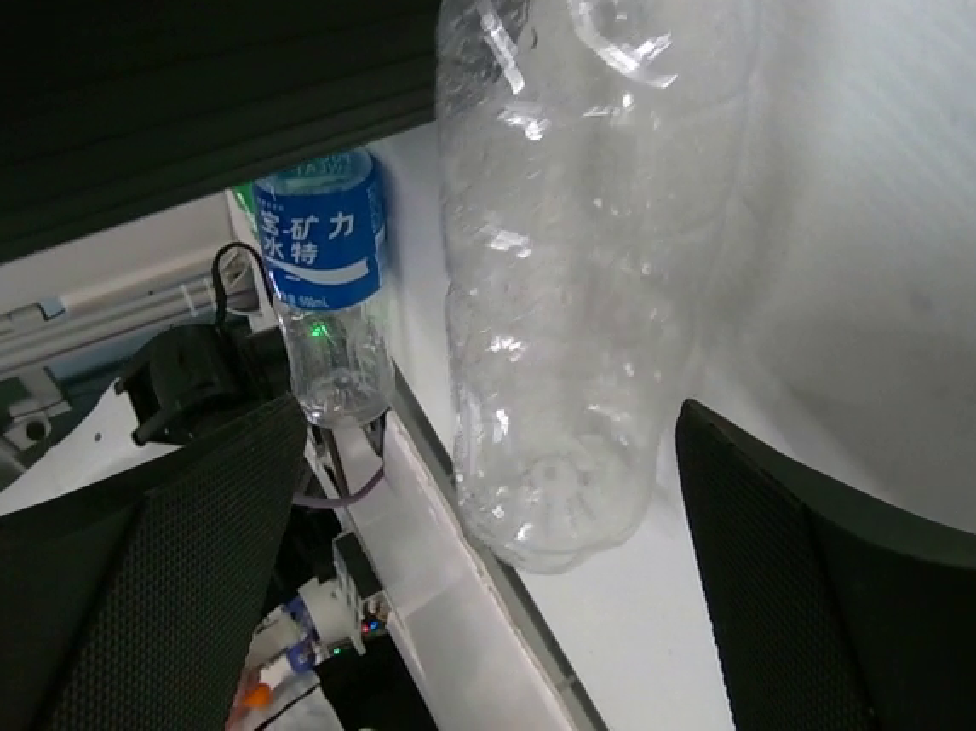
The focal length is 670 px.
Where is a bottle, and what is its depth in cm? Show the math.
Location: (322, 207)
Opposite edges: (275, 295), (380, 284)
Apparent size = √((380 - 275)² + (295 - 284)²) = 106 px
Actual size ≈ 5.5 cm
Distance from the camera = focal length × actual size / apparent size = 670 × 5.5 / 106 = 34.8 cm
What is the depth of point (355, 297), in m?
0.360
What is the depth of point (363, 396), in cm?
42.5
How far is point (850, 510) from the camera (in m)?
0.084
